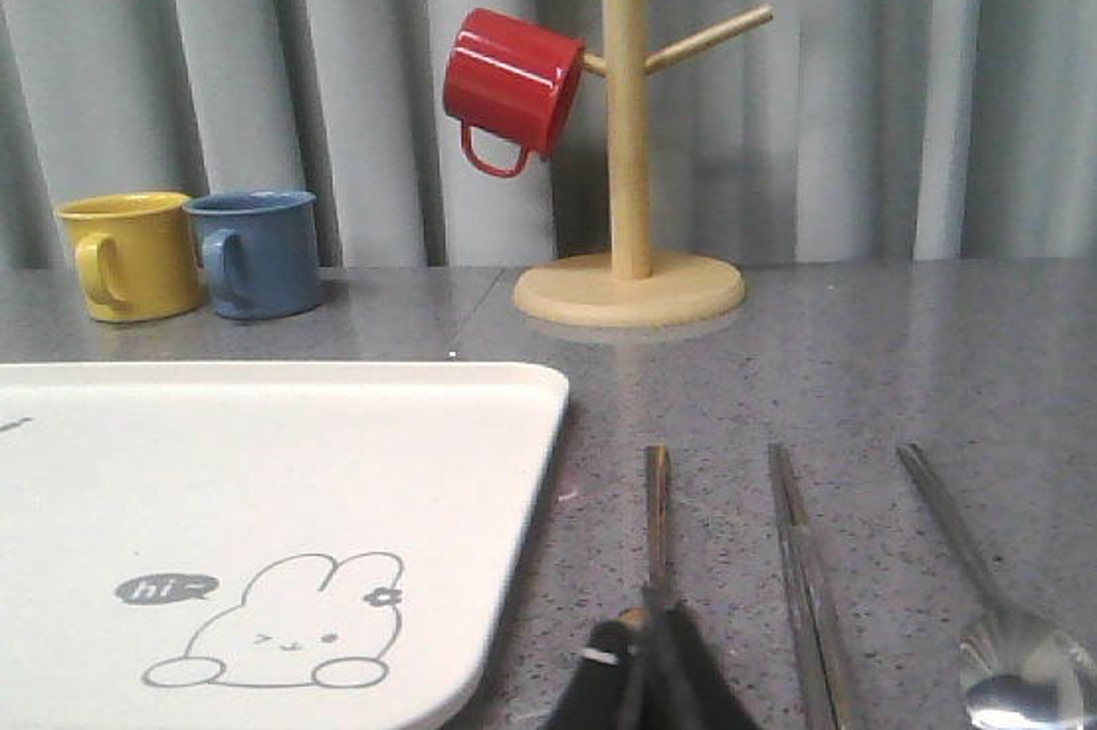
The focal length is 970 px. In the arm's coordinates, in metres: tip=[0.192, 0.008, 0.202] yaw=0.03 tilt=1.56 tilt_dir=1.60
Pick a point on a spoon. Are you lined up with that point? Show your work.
Spoon: at (1020, 687)
Spot straight below the gripper: below the image
Offset right in the image ≈ 0.095 m
Offset up in the image ≈ 0.119 m
Image right, in the arm's axes = (cos(yaw), sin(yaw)) = (cos(0.03), sin(0.03)) = (1.000, 0.030)
Image up, in the arm's axes = (-sin(yaw), cos(yaw)) = (-0.030, 1.000)
Move = offset right × image right + offset up × image up = 0.095 × (1.000, 0.030) + 0.119 × (-0.030, 1.000) = (0.091, 0.122) m
Target = tip + move = (0.192, 0.008) + (0.091, 0.122) = (0.283, 0.130) m
Distance to move = √(0.091² + 0.122²) = 0.152 m
Lined up (within 0.02 m)? 0.152 ≥ 0.02, so no
